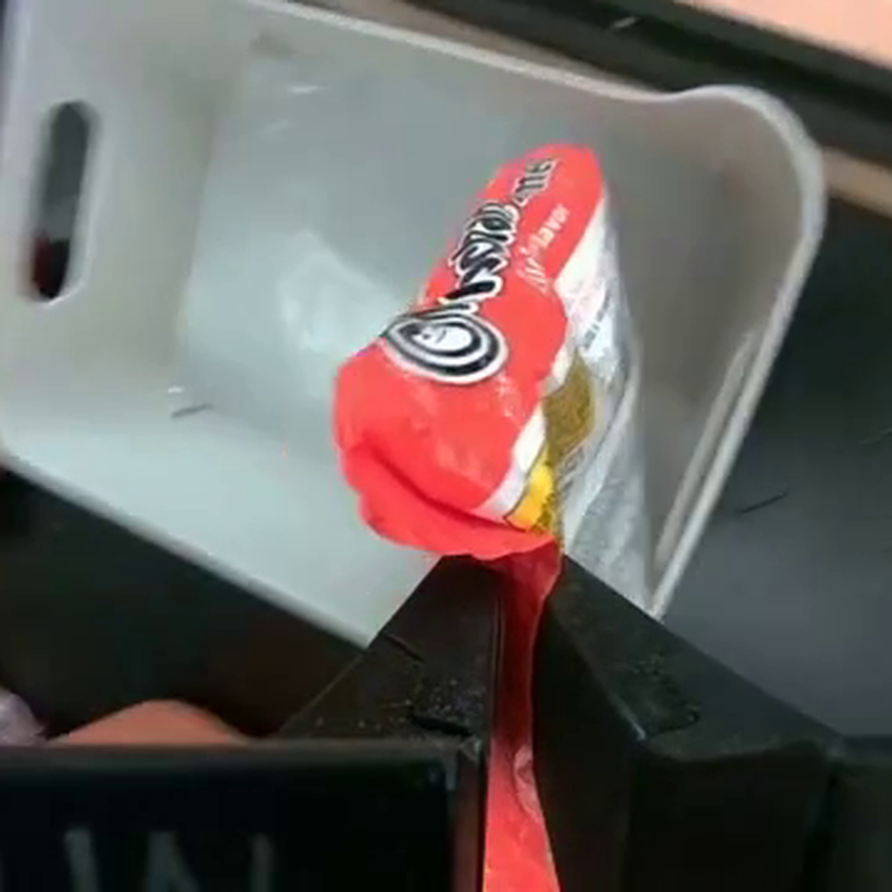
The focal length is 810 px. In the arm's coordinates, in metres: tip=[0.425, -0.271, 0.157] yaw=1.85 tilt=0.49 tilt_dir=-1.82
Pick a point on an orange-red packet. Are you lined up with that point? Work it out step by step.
Orange-red packet: pixel (501, 372)
Where the gripper would land: (675, 459)
Gap right in the image ≈ 0.003 m
Gap up in the image ≈ 0.028 m
Image right, in the arm's axes = (cos(yaw), sin(yaw)) = (cos(1.85), sin(1.85)) = (-0.276, 0.961)
Image up, in the arm's axes = (-sin(yaw), cos(yaw)) = (-0.961, -0.276)
Move = gap right · image right + gap up · image up = 0.003 · (-0.276, 0.961) + 0.028 · (-0.961, -0.276) = (-0.028, -0.005) m
New position = tip + move = (0.425, -0.271) + (-0.028, -0.005) = (0.397, -0.276) m
Length of the move = √((-0.028)² + (-0.005)²) = 0.028 m
Lined up (within 0.02 m)? 0.028 ≥ 0.02, so no
